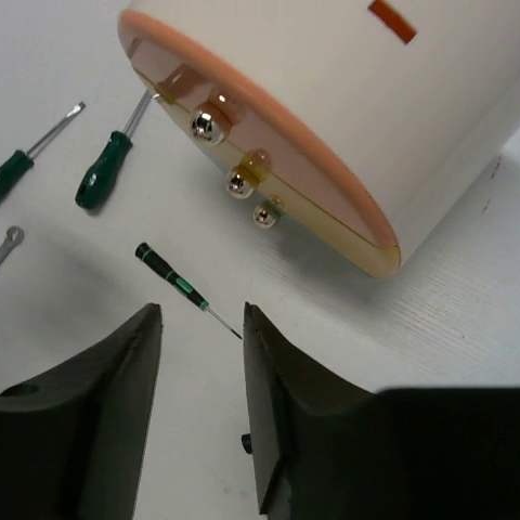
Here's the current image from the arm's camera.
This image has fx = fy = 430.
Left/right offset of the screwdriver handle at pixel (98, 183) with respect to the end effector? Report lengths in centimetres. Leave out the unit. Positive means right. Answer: -13.4
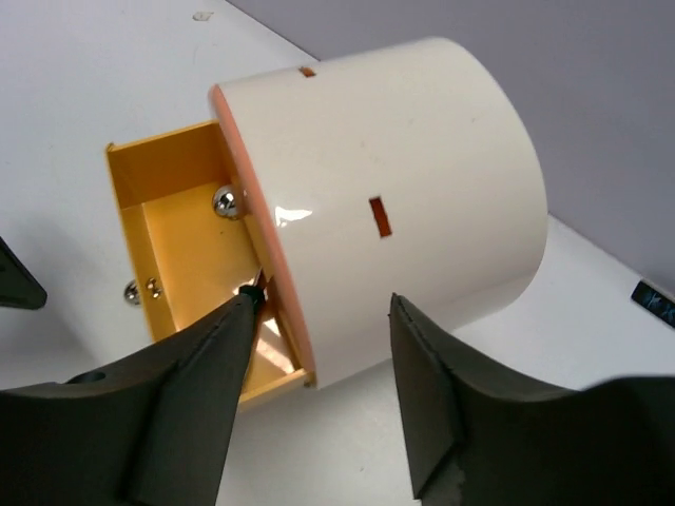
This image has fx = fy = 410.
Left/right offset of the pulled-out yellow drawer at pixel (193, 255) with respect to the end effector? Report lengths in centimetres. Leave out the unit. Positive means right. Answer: -12.0
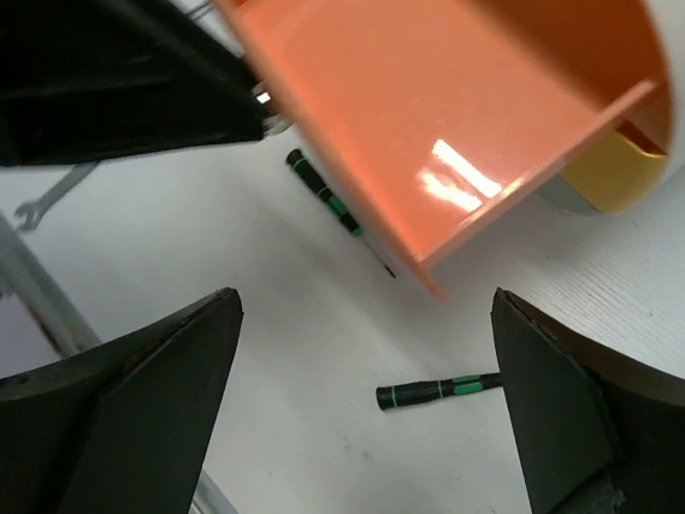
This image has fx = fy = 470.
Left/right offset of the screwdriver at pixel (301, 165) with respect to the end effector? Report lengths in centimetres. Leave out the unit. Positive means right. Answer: -6.9
